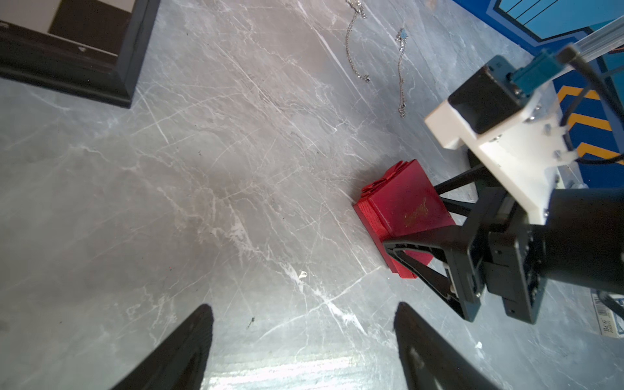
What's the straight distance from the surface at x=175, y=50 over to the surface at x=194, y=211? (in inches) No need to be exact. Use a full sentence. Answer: The real-world distance between the surface at x=175, y=50 and the surface at x=194, y=211 is approximately 6 inches.
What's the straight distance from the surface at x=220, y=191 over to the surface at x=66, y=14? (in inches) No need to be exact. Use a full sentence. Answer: The real-world distance between the surface at x=220, y=191 and the surface at x=66, y=14 is approximately 6 inches.
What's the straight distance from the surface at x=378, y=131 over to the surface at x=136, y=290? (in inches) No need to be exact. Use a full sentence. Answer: The real-world distance between the surface at x=378, y=131 and the surface at x=136, y=290 is approximately 11 inches.
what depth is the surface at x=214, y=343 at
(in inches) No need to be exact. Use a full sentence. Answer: In camera coordinates, the surface at x=214, y=343 has a depth of 6 inches.
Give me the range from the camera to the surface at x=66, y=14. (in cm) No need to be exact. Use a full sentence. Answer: The surface at x=66, y=14 has a depth from the camera of 14 centimetres.
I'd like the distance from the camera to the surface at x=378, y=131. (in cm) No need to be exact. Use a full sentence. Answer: In this image, the depth of the surface at x=378, y=131 is roughly 28 centimetres.
